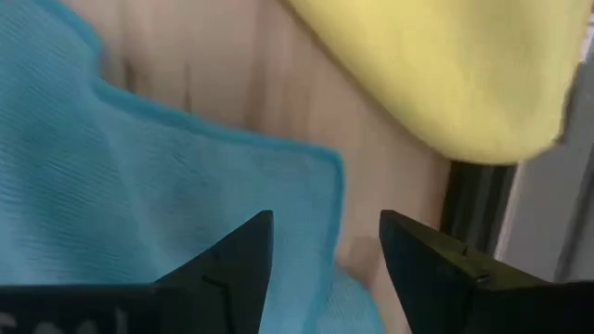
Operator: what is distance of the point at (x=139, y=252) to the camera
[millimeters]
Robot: 129mm.
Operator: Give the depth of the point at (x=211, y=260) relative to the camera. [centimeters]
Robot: 6.7cm.
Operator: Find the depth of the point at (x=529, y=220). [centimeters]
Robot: 16.3cm.
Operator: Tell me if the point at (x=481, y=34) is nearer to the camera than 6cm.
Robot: No.
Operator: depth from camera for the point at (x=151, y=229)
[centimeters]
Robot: 12.8cm.
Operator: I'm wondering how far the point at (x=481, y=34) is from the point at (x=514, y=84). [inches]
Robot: 1.0in.
